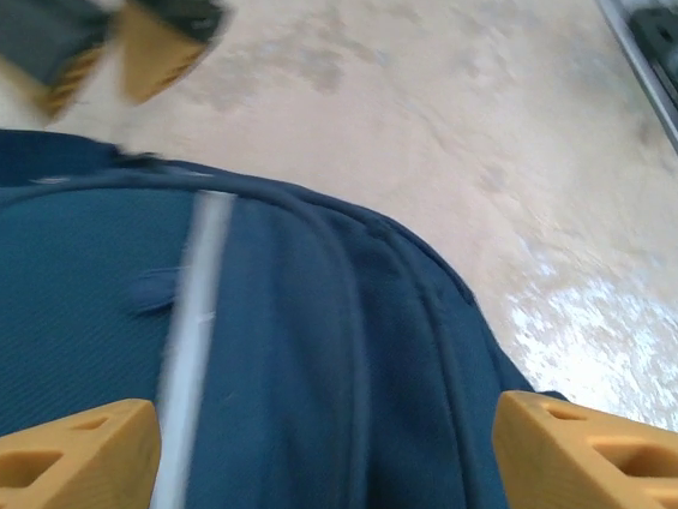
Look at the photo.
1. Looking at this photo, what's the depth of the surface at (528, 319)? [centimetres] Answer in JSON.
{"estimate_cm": 25.8}
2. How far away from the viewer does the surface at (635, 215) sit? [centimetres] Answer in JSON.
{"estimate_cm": 29.2}
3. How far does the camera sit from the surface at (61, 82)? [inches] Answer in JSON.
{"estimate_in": 8.1}
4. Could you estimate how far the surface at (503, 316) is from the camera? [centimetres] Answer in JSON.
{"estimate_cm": 26.0}
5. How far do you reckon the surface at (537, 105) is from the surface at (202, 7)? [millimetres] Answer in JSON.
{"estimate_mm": 247}
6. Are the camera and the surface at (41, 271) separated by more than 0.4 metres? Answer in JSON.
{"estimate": false}
